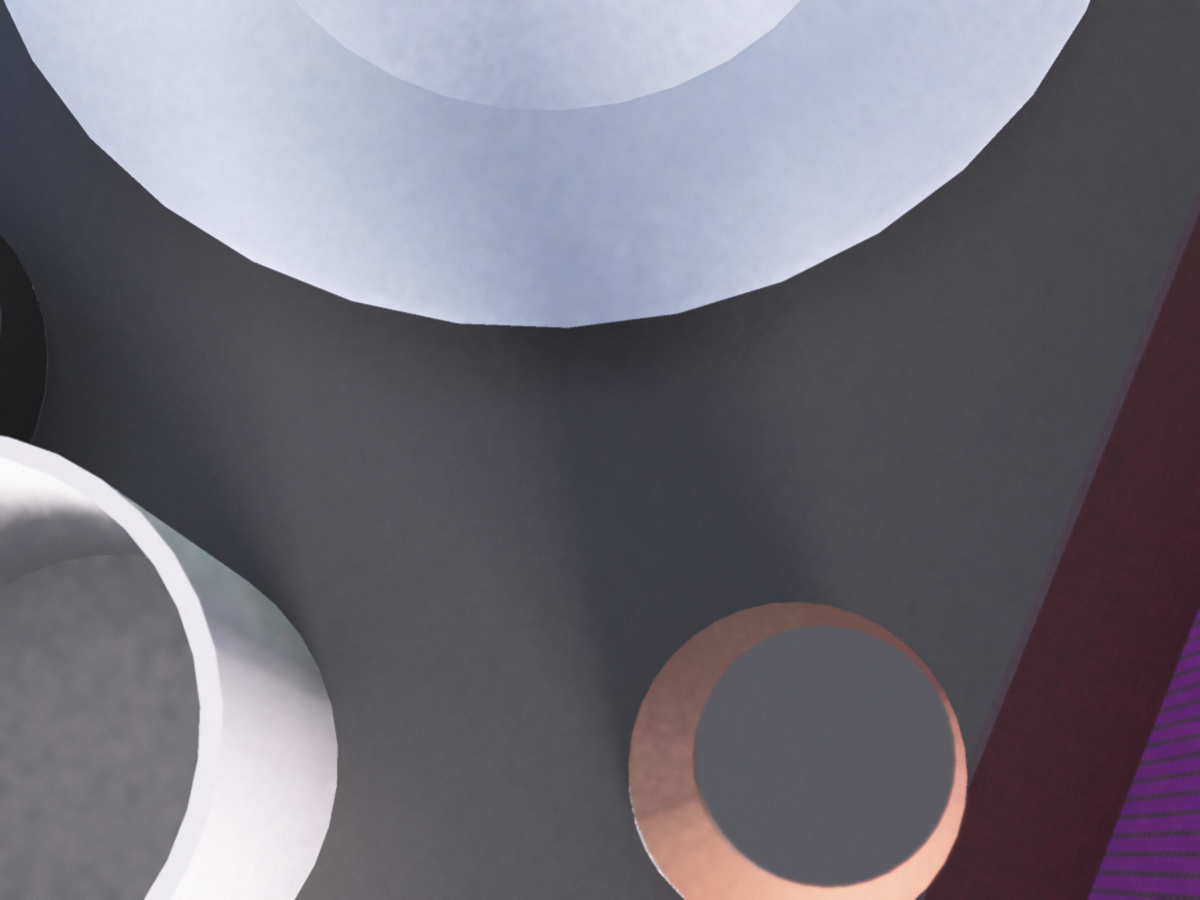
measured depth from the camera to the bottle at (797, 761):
20.5 cm
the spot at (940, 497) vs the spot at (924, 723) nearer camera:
the spot at (924, 723)
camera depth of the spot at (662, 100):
35.2 cm
